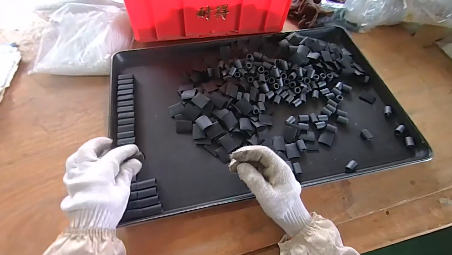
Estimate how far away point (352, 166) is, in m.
0.45
